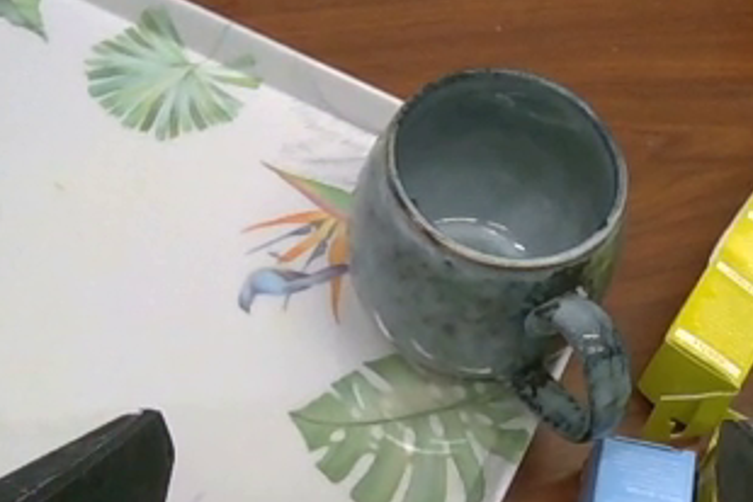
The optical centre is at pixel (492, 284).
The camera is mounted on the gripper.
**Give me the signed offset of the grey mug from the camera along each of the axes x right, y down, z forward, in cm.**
[-0.1, -3.2, 37.2]

